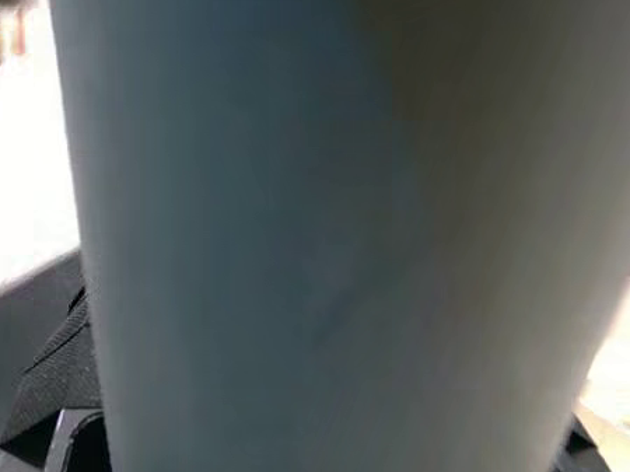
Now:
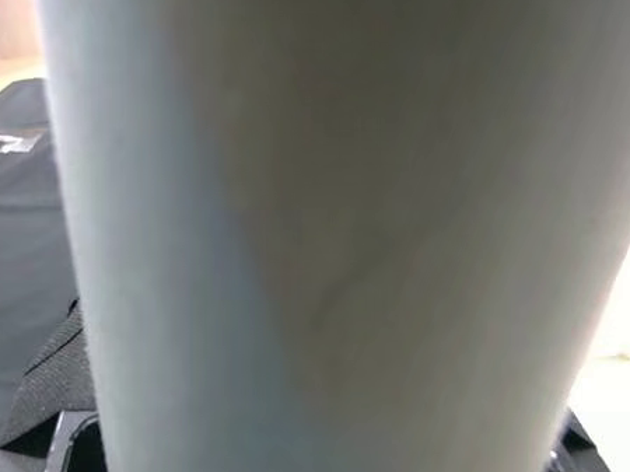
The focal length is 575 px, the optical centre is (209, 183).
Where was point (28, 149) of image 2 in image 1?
hidden
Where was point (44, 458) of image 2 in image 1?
on the gripper
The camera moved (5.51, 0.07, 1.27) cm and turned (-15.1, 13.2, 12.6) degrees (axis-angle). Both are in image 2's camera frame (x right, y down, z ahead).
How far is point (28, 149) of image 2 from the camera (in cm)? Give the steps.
Match in image 1: hidden, so can't triangulate
Depth by eye ≈ 62.9 cm
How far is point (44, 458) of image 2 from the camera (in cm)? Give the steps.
Match in image 1: it moves with the camera, so can't triangulate
Depth by eye ≈ 6.5 cm
